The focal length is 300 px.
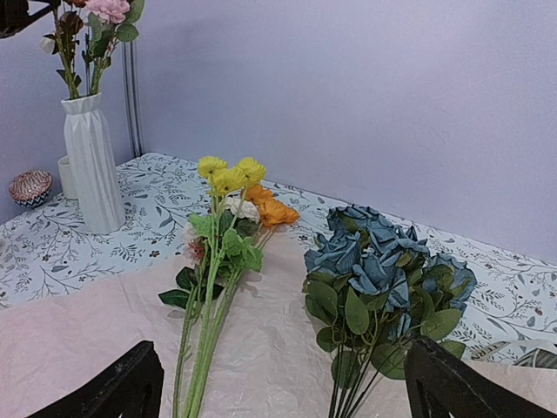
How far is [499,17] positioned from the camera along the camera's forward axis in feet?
1.026

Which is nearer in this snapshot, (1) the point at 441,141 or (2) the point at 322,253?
(2) the point at 322,253

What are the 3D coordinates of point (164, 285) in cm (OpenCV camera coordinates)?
(-15.8, 10.6, 37.4)

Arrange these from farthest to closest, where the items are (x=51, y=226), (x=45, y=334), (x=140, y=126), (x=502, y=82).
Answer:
(x=140, y=126)
(x=51, y=226)
(x=502, y=82)
(x=45, y=334)

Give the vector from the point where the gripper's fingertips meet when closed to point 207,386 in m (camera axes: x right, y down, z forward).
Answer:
(-0.073, 0.125, 0.159)

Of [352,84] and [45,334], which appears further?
[352,84]

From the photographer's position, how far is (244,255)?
0.374 m

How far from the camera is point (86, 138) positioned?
0.380m

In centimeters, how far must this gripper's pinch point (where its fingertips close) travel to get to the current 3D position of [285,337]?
24.1

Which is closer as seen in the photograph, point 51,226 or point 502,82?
point 502,82

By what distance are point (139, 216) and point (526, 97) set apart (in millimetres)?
725

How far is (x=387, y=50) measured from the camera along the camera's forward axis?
434 mm

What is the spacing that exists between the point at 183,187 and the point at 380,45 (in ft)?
1.618

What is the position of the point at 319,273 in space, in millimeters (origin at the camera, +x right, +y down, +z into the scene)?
(46, 76, 333)

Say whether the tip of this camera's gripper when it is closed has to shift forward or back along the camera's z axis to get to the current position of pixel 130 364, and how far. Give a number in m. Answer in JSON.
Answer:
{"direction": "back", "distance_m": 0.018}

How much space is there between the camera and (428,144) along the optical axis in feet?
1.543

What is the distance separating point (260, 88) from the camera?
22.92 inches

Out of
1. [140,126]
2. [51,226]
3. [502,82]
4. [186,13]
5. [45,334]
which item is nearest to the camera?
[45,334]

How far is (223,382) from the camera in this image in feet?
0.847

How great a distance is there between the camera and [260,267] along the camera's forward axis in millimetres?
388

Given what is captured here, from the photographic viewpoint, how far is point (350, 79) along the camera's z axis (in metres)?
0.490

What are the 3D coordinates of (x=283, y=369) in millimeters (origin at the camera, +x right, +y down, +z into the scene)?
(4, 168, 276)

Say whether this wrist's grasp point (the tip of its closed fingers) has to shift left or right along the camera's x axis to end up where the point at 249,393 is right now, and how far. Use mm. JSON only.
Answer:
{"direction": "left", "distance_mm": 31}

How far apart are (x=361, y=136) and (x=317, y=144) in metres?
0.094

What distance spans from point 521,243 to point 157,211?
2.366ft

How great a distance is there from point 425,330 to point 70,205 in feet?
2.251

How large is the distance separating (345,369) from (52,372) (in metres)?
0.323
